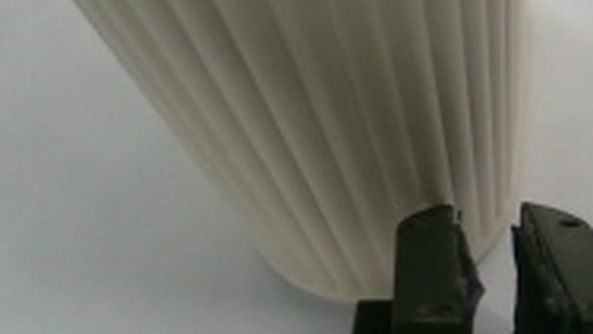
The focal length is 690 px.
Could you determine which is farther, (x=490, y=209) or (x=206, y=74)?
(x=490, y=209)

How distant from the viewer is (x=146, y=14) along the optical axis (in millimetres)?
70

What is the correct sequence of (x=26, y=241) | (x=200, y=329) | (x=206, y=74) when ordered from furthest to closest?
(x=26, y=241) > (x=200, y=329) > (x=206, y=74)

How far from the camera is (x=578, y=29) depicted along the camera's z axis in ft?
0.500

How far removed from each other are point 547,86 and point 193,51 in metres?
0.099

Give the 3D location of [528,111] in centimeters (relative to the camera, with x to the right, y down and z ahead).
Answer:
(5.0, -1.2, 14.5)

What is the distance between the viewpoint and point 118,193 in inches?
6.42

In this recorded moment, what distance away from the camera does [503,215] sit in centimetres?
11.4

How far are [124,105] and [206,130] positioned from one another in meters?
0.098

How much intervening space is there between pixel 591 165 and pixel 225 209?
0.078 m

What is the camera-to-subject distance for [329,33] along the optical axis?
68mm

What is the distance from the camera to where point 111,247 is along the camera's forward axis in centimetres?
15.6

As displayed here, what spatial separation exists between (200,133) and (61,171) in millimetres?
95

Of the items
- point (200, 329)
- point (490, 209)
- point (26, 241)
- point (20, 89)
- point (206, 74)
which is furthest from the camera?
point (20, 89)

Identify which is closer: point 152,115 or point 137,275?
point 137,275

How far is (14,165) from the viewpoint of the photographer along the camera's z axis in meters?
0.176

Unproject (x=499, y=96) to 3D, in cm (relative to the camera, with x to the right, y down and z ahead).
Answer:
(2.6, -0.9, 8.7)

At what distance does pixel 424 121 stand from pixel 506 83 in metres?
0.015

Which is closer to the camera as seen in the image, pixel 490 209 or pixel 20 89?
pixel 490 209

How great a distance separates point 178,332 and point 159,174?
0.039 metres

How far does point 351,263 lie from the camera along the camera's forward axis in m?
0.100

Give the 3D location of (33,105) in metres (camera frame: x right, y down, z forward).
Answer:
(-0.063, -0.014, 0.185)

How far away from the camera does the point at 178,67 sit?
7.6cm
